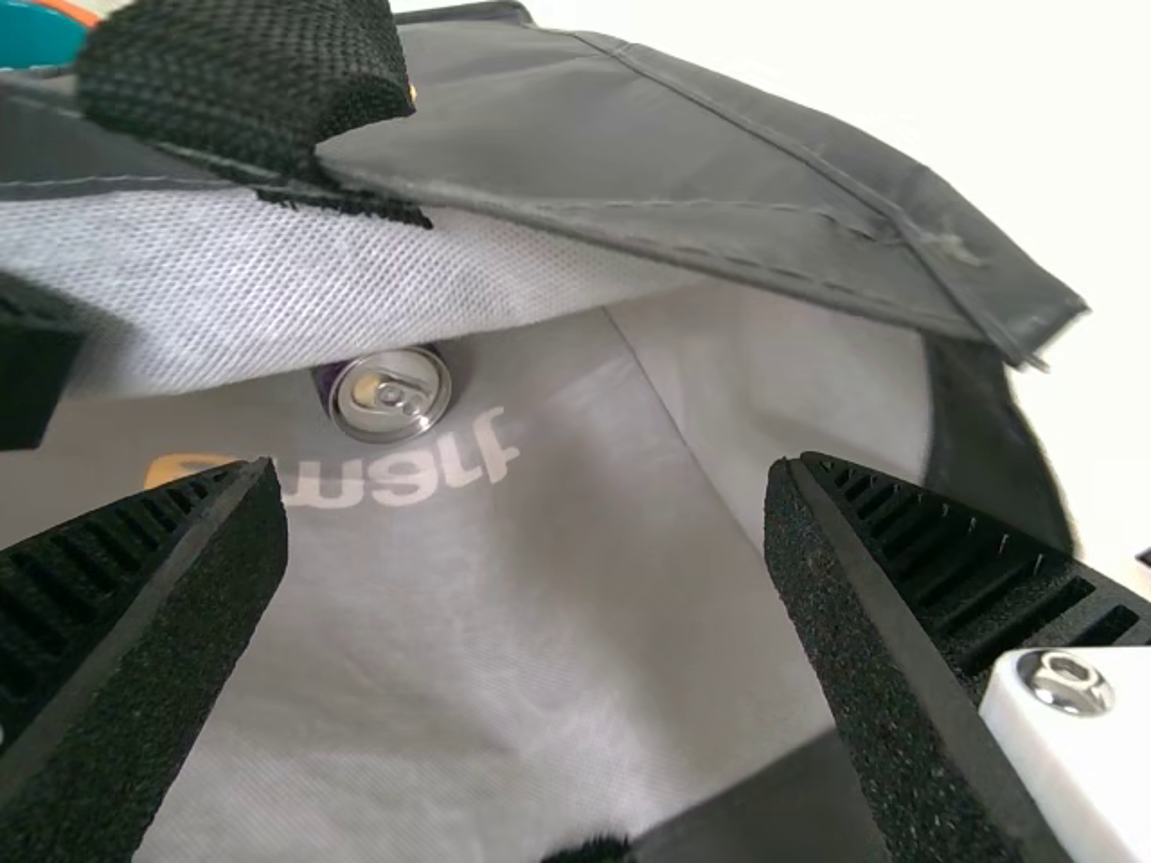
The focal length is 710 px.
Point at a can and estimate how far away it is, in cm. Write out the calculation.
Location: (385, 396)
Endpoints: (326, 413), (450, 382)
Size in the image = √((450 − 326)² + (413 − 382)²) = 128 px
True size ≈ 5.6 cm
Distance = focal length × true size ÷ size in the image = 710 × 5.6 ÷ 128 = 31.1 cm
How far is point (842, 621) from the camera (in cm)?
8.4
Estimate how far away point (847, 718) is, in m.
0.083
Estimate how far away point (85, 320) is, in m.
0.115
